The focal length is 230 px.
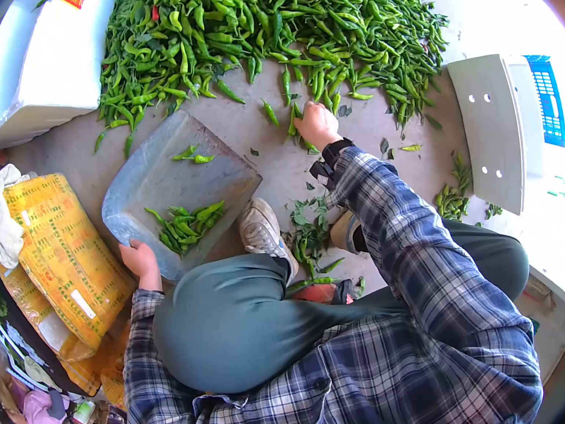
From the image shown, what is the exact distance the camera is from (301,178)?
1.821ft

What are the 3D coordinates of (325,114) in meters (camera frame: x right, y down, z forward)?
(0.087, -0.195, 0.418)

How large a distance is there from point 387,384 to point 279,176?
18.92 inches

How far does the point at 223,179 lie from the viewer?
53.0 centimetres

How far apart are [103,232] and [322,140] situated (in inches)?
25.30

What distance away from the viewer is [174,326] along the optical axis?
0.153 meters

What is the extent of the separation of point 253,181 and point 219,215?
11.9cm

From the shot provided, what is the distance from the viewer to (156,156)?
0.469 metres

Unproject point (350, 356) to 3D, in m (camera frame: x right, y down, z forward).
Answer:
(0.070, 0.144, 0.185)

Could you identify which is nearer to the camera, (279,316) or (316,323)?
(279,316)

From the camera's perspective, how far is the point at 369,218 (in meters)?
0.296

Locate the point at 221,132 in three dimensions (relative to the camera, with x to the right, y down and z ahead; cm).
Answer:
(-14.4, -18.8, 49.7)

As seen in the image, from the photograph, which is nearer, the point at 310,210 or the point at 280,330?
the point at 280,330

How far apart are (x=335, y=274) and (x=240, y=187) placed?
37.7cm

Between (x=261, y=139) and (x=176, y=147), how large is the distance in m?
0.207

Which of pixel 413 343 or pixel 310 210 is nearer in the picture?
pixel 413 343

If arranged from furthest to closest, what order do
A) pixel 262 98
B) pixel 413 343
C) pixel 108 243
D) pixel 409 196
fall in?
pixel 108 243 → pixel 262 98 → pixel 409 196 → pixel 413 343

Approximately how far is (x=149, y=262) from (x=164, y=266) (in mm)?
83

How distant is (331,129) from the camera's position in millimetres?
407

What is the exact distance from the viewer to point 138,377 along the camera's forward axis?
0.202 metres

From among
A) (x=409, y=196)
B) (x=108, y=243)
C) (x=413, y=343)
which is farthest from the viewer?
(x=108, y=243)

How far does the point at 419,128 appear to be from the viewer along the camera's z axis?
0.563m

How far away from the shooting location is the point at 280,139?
51.9 cm
